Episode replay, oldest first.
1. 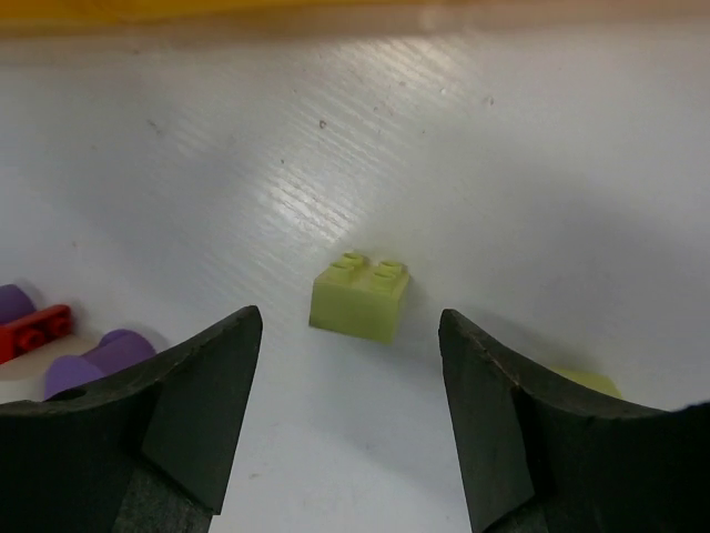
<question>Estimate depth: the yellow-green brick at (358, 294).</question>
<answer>15.5 cm</answer>
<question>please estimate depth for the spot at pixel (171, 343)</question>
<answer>21.7 cm</answer>
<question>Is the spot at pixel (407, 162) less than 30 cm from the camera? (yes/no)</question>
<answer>yes</answer>
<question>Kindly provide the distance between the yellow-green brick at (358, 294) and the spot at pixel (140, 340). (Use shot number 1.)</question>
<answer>13.0 cm</answer>
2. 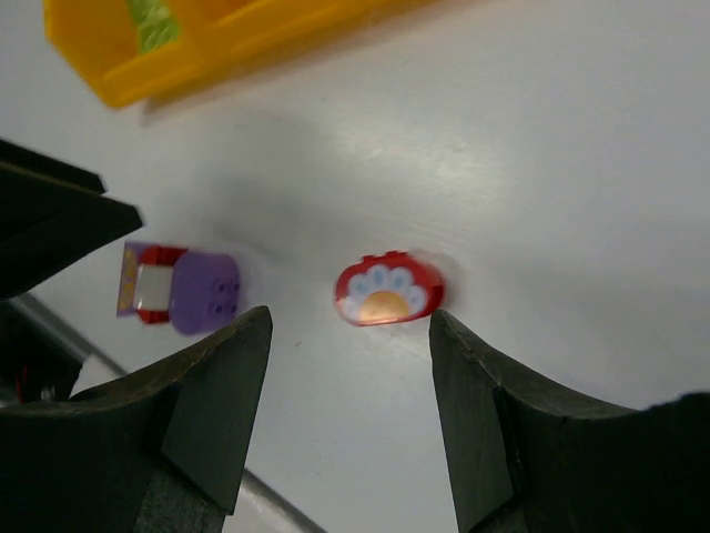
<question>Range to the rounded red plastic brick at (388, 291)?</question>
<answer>25.9 cm</answer>
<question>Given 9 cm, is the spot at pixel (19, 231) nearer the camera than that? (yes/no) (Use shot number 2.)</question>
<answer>no</answer>
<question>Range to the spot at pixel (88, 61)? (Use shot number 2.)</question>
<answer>34.3 cm</answer>
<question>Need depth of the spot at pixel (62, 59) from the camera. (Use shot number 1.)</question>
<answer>19.1 cm</answer>
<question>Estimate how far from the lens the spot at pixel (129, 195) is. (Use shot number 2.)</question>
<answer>39.8 cm</answer>
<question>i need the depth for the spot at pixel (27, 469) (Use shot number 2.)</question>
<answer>4.9 cm</answer>
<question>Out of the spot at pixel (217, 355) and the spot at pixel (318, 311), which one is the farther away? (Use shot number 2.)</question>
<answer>the spot at pixel (318, 311)</answer>
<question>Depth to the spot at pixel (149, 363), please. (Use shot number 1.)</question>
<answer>9.5 cm</answer>
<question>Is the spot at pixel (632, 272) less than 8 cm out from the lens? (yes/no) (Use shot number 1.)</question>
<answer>no</answer>
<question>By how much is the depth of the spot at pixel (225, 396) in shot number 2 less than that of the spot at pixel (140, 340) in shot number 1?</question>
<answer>11.3 cm</answer>
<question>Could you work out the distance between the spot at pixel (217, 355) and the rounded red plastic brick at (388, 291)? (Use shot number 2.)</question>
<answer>16.7 cm</answer>
